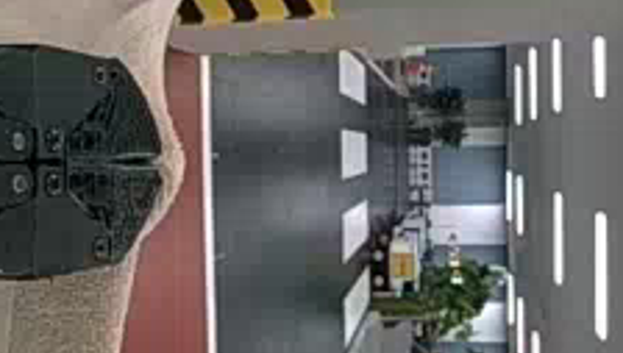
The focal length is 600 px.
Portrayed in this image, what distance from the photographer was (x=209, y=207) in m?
3.051

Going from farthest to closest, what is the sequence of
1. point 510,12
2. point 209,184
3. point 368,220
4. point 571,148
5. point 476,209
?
point 476,209 > point 368,220 > point 571,148 > point 209,184 > point 510,12

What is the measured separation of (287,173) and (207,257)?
5.258ft

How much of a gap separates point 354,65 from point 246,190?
14.561ft

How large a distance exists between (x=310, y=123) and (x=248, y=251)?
186.5 cm

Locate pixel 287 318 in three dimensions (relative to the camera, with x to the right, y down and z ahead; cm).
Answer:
(-16.5, 104.1, 448.9)

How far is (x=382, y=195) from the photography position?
10.395 m

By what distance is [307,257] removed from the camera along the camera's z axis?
16.718 feet

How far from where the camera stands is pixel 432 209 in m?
12.911

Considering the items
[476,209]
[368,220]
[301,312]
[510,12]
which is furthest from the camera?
[476,209]

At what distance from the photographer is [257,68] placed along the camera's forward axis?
3799 mm

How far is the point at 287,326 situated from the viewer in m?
4.487

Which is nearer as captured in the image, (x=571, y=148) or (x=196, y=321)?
(x=196, y=321)

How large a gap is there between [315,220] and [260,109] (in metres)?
1.790

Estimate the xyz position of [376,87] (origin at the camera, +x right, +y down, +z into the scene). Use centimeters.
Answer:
(108.1, -146.0, 979.1)

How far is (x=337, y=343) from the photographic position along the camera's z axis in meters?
6.347

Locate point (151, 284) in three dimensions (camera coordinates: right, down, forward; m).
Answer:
(-0.628, 0.429, 2.460)

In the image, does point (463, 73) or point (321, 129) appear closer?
point (321, 129)

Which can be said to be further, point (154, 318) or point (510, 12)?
point (154, 318)

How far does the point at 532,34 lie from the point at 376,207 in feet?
23.923

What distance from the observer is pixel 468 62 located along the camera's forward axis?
1302.9 centimetres

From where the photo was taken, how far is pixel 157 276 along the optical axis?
8.253 feet

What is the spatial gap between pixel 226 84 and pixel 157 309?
1.310 metres
